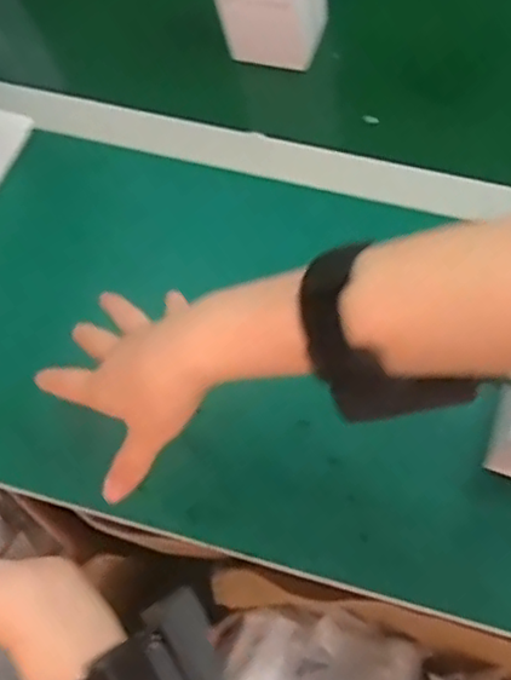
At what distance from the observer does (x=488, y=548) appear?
484mm

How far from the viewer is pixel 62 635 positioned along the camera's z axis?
40.0 cm

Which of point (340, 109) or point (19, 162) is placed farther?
point (340, 109)

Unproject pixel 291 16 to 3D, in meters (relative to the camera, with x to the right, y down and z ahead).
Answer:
(0.032, -0.279, 0.613)

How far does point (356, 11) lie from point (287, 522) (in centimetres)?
59.4

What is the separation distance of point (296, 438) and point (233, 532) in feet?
0.261

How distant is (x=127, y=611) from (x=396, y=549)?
1.721ft

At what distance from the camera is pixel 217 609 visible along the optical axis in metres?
0.938

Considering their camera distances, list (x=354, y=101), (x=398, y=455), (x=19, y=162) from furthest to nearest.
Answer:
1. (x=354, y=101)
2. (x=19, y=162)
3. (x=398, y=455)

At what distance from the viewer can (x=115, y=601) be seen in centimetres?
91.1

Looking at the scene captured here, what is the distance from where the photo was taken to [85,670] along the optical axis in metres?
0.388

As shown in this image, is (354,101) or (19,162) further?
(354,101)

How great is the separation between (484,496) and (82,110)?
0.482m

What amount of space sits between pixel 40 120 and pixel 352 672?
741mm

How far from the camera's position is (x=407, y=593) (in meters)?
0.480

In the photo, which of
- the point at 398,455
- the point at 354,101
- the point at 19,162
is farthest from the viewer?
the point at 354,101

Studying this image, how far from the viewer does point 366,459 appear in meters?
0.518

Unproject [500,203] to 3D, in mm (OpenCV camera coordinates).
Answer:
(204, -113, 575)

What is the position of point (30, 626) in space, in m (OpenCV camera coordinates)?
(-0.112, 0.146, 0.399)

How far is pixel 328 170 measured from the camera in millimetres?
630

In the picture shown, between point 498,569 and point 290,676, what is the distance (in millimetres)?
555

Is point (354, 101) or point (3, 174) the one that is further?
point (354, 101)

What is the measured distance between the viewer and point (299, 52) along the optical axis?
0.651 meters
